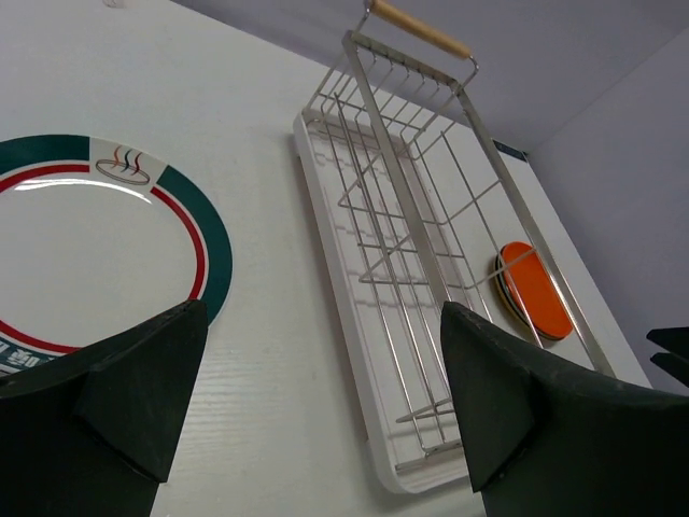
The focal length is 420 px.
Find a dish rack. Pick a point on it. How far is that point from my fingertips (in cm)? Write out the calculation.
Where the fingertips would meet: pixel (321, 310), depth ≈ 14.9 cm
Dish rack: pixel (420, 252), depth ≈ 31.9 cm
Forward = object depth − fingertip depth = 31.9 − 14.9 = 17.0 cm
Right of the fingertips ≈ 6.9 cm
Down from the fingertips ≈ -2.4 cm
Distance = √(forward² + right² + down²) = √(17.0² + 6.9² + (-2.4)²) = 18.5 cm
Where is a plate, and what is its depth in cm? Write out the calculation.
Position in the image: (549, 317)
Edges: (506, 245), (553, 339)
Size in pixels = √((553 − 506)² + (339 − 245)²) = 105 px
Real size ≈ 14.6 cm
Depth = focal length × real size / size in pixels = 420 × 14.6 / 105 = 58.4 cm
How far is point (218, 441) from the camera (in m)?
0.304
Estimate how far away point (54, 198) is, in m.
0.316
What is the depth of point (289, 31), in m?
0.626
